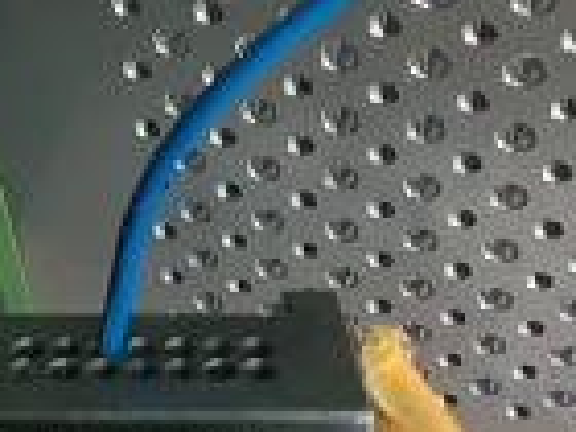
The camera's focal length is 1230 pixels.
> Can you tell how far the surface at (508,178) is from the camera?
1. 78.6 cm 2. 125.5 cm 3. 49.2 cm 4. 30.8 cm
4.
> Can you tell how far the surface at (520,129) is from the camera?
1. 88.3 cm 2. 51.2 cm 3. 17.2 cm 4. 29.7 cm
4.
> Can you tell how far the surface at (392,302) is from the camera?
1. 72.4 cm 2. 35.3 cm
2.
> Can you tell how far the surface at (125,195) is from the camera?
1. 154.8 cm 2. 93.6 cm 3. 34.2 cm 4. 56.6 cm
3.
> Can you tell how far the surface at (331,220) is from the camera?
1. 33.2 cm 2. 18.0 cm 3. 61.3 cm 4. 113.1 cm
1.
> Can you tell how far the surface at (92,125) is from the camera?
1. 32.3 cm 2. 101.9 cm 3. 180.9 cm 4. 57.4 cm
1.
